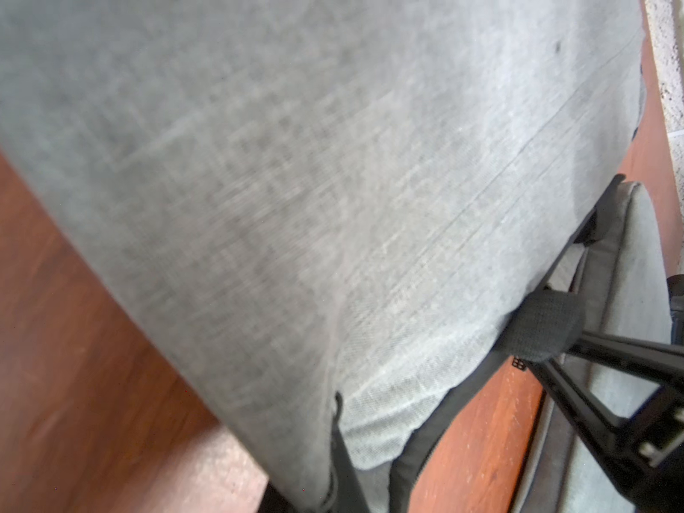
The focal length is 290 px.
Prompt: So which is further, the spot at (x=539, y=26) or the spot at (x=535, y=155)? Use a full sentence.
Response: Comparing the spot at (x=539, y=26) with the spot at (x=535, y=155), the object at greater depth is the spot at (x=535, y=155).

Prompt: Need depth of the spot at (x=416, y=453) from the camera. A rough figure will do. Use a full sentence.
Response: The estimated depth of the spot at (x=416, y=453) from the camera is 6 in.

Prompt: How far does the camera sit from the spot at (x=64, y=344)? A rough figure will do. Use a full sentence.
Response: Relative to the camera, the spot at (x=64, y=344) sits at a depth of 3 in.

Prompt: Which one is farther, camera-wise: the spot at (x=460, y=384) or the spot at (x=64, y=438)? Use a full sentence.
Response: Depth comparison of the spot at (x=460, y=384) and the spot at (x=64, y=438): the farther is the spot at (x=460, y=384).

